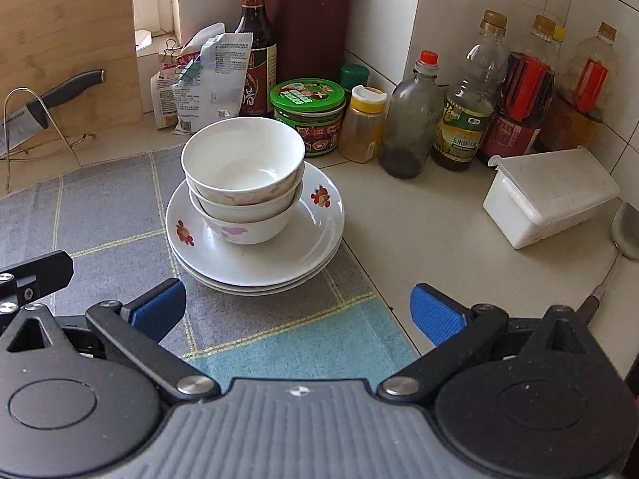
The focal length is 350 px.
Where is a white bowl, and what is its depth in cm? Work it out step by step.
Position in the image: (242, 160)
Edge pixels: (182, 163), (302, 158)
Size in pixels = sqrt((302 - 182)**2 + (163 - 158)**2) = 120 px
Real size ~ 11.1 cm
Distance = focal length * real size / size in pixels = 350 * 11.1 / 120 = 32.4 cm
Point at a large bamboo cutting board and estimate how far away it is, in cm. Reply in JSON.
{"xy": [52, 28], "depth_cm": 35.1}
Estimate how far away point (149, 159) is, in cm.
47.0
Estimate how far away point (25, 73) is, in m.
0.360
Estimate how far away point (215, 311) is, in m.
0.317
